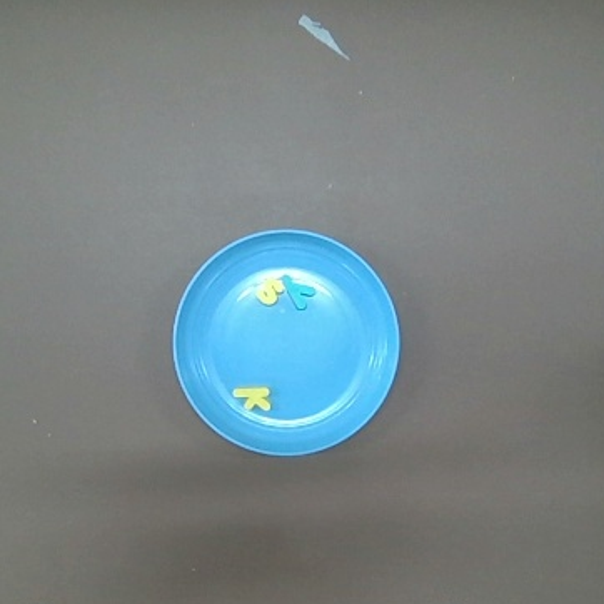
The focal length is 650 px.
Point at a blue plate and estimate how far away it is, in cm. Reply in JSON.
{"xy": [286, 329], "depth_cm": 58.1}
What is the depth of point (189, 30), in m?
0.557
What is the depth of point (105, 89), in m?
0.561
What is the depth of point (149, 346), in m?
0.586
